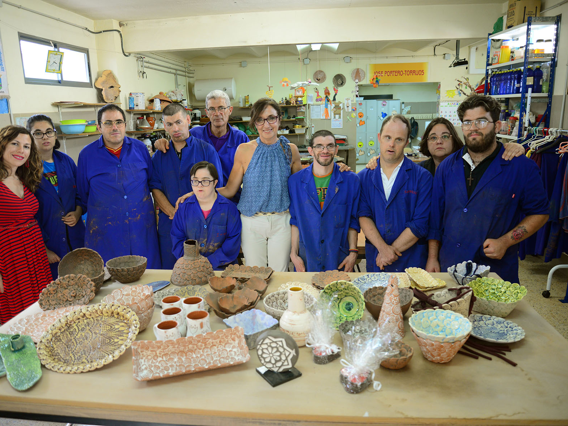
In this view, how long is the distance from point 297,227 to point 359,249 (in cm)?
91

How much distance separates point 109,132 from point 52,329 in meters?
1.80

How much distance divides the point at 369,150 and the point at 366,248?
902 centimetres

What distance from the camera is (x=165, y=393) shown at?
125 centimetres

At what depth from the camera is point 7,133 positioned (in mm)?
2439

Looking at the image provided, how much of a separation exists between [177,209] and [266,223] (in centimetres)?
65

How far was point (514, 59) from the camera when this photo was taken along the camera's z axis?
5204 mm

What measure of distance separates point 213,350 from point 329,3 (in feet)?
20.0

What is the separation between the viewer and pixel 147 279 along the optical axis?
81.9 inches

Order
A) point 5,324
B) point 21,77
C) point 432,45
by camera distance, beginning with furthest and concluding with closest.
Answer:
point 432,45 > point 21,77 > point 5,324

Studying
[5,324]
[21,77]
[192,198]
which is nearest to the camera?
[5,324]

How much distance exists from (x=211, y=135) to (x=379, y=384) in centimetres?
285

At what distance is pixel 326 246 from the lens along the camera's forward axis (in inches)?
105

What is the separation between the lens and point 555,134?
13.7 feet

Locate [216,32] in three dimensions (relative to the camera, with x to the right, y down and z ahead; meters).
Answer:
(-1.16, -3.09, 6.57)

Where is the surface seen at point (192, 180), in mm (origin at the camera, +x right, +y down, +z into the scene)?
(-622, -216, 2578)

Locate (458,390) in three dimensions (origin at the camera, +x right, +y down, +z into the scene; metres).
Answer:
(0.55, 0.56, 1.24)

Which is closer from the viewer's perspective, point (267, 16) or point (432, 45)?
point (267, 16)

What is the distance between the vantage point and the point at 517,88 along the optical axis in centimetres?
498

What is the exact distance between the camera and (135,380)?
1.32m

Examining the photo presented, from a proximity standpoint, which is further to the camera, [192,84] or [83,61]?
[192,84]

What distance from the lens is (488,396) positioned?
3.98ft

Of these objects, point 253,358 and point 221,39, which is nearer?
point 253,358
